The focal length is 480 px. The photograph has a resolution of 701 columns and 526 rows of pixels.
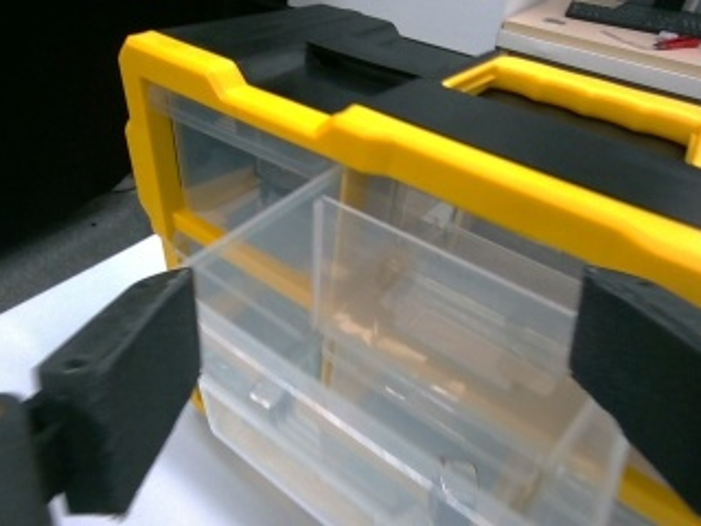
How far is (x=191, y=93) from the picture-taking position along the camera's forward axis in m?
0.213

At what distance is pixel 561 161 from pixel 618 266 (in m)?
0.042

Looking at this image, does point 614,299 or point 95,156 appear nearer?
point 614,299

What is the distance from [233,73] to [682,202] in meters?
0.177

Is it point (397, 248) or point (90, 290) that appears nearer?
point (397, 248)

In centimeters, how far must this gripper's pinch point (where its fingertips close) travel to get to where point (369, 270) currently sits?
6.9

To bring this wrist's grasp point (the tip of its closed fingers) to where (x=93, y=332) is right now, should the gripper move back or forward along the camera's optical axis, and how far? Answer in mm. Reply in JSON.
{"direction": "back", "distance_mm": 43}

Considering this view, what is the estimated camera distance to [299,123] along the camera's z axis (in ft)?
0.615

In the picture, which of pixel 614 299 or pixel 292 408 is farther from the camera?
pixel 292 408

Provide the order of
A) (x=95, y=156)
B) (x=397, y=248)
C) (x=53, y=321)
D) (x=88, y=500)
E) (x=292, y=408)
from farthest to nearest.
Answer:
(x=95, y=156), (x=53, y=321), (x=397, y=248), (x=292, y=408), (x=88, y=500)

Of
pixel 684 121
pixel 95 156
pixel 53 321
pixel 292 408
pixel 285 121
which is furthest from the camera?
pixel 95 156

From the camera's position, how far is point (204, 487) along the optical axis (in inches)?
14.63

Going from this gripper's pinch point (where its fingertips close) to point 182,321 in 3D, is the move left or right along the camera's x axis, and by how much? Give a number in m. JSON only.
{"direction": "left", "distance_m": 0.038}

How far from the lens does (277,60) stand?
8.90 inches

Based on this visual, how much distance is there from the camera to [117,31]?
1.322 metres

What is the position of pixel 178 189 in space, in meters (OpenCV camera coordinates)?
(-0.102, -0.043, 0.280)

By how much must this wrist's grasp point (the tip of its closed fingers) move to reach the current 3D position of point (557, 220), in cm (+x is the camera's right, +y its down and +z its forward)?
(5.6, -1.9, 3.3)

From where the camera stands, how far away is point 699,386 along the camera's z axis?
66mm

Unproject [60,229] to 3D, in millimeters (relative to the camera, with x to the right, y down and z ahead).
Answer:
(-936, -110, 1517)

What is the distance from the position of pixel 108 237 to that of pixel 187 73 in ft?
4.849

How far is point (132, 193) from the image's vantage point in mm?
1713

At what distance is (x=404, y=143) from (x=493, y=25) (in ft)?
3.983

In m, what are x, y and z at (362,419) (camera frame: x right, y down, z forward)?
(0.003, 0.034, 0.103)

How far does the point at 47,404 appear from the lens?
0.196ft

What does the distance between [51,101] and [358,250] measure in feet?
4.605

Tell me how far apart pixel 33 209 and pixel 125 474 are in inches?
62.00

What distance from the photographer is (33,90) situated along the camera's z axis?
119.9cm
